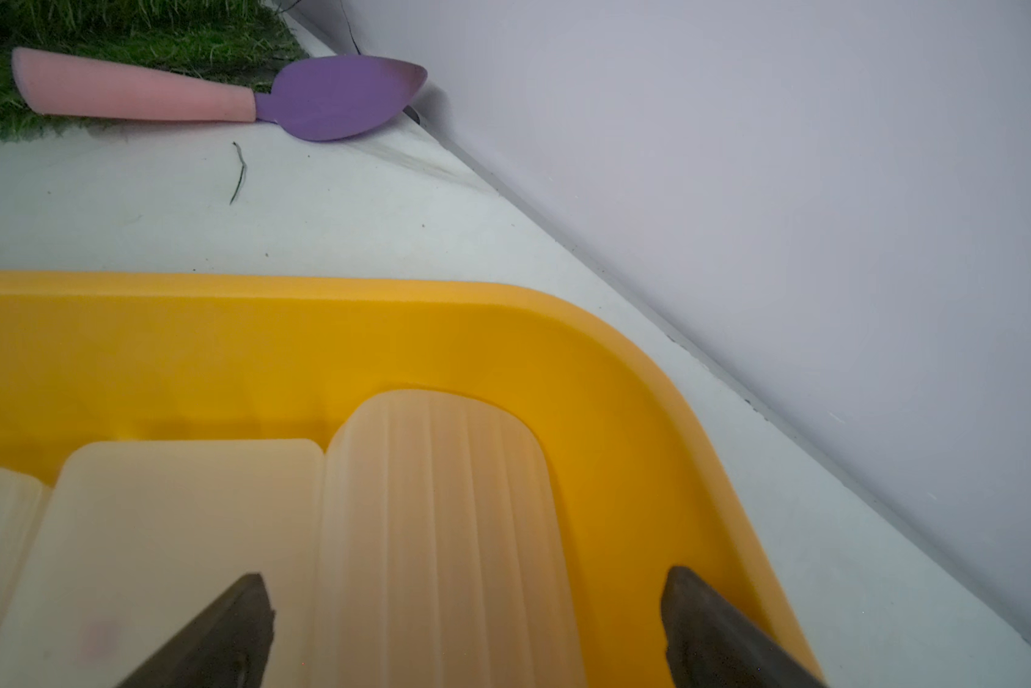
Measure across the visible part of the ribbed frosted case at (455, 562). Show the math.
Physical size ≈ 7.5 cm
Edges: (318, 562), (564, 562)
Size in the image = 564 - 318 = 246 px
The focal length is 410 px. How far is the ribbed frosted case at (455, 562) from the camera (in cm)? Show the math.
Depth = focal length * physical size / size in the image = 410 * 7.5 / 246 = 12.5 cm
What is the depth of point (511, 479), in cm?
14.0
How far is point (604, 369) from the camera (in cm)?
11.8
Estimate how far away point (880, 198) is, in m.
0.16
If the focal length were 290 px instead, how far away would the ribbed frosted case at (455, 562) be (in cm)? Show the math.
Depth = focal length * physical size / size in the image = 290 * 7.5 / 246 = 8.8 cm
